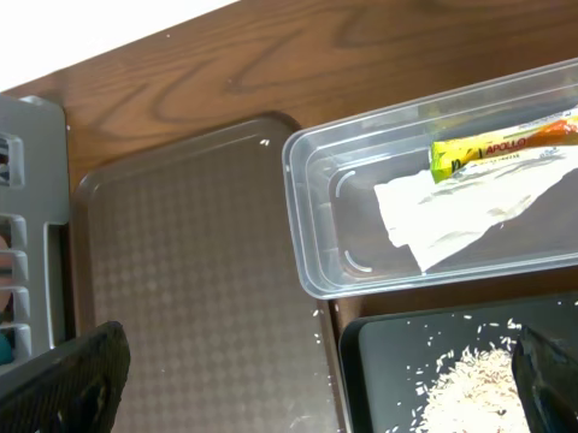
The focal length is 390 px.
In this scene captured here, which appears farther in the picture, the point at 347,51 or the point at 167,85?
the point at 167,85

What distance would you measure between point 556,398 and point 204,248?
0.392 meters

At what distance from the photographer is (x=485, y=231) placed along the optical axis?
1.103ft

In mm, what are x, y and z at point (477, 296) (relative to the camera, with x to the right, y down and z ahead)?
(169, 72, 338)

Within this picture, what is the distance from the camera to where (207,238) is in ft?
1.440

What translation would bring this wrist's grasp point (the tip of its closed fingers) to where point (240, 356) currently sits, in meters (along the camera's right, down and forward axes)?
(-0.056, 0.110, 0.313)

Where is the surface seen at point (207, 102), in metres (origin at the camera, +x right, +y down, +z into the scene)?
(-0.094, -0.134, 0.464)

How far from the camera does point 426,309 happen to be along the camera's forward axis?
0.351 metres

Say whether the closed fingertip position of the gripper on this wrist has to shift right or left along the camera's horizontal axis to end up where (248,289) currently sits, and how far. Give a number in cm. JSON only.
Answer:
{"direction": "left", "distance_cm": 4.8}

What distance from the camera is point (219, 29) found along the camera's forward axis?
18.58 inches

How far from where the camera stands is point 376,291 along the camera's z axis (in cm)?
36.2

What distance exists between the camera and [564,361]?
0.075 metres

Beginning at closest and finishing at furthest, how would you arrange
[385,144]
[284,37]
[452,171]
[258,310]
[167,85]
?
[452,171] < [385,144] < [258,310] < [284,37] < [167,85]

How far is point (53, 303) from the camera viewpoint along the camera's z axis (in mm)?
467

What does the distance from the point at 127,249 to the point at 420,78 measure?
0.379 m

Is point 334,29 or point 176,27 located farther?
point 176,27

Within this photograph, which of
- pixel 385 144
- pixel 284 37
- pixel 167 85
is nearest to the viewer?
pixel 385 144

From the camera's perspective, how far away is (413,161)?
1.202 feet

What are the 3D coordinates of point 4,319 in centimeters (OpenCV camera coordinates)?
(-29.8, 10.8, 42.9)

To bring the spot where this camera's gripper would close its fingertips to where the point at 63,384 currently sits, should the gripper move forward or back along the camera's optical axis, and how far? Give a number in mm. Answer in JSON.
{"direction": "back", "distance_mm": 19}

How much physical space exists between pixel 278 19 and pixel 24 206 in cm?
35.9

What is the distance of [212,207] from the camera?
17.40 inches

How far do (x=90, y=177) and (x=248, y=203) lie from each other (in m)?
0.223

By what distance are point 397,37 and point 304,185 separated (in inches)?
8.08

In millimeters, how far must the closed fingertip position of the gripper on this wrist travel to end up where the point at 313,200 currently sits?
252
